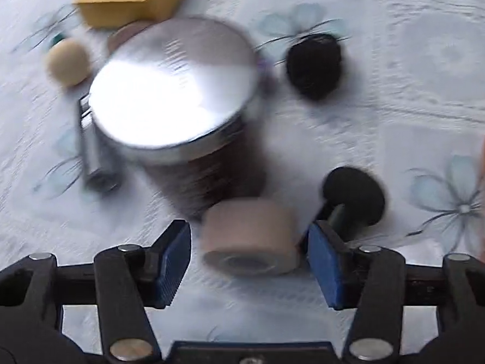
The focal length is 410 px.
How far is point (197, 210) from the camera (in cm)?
22.1
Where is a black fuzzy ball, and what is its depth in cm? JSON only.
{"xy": [314, 61], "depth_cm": 25.8}
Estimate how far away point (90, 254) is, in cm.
23.3
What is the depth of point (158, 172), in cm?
18.4
